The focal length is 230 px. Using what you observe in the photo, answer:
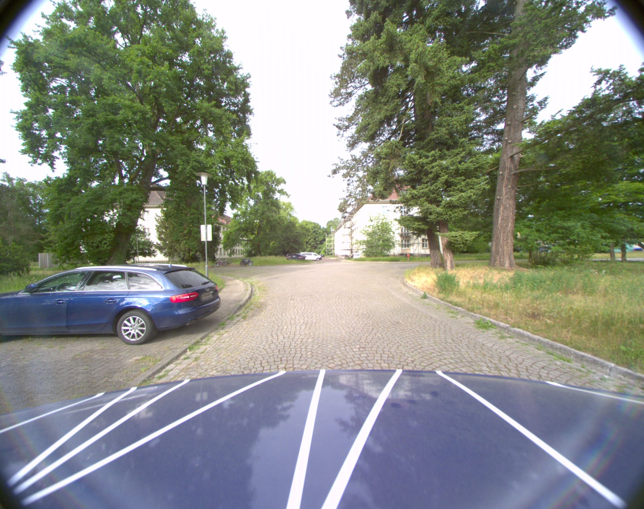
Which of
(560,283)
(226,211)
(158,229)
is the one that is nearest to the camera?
(560,283)

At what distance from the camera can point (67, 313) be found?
400cm

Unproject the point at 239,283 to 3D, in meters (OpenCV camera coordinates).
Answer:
(-4.98, 1.59, 13.38)

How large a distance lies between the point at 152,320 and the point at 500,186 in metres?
14.9

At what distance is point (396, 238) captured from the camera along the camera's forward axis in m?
47.0

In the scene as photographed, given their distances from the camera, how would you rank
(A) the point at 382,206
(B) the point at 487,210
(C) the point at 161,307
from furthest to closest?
(A) the point at 382,206, (B) the point at 487,210, (C) the point at 161,307

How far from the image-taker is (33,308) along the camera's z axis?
4.01m

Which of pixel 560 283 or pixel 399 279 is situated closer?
pixel 560 283

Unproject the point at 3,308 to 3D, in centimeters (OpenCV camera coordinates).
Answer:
(-578, 92, 409)

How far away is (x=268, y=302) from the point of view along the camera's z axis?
27.3ft

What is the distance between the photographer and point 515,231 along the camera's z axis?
11429 mm

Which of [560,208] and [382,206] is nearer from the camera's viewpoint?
[560,208]

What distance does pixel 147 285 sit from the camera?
426cm

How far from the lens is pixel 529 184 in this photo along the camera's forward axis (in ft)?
43.4

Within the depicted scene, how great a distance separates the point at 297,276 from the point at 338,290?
6.80 m

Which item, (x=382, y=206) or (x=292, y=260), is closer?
(x=292, y=260)

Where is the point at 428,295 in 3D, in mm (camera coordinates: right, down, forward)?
(3897, 1425, 8390)

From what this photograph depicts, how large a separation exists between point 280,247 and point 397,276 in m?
57.3

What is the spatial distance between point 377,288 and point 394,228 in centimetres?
3918

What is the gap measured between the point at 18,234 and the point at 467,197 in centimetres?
9168

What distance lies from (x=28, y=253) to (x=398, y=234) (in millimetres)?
48930

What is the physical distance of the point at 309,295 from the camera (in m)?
9.14

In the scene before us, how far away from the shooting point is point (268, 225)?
2085 inches
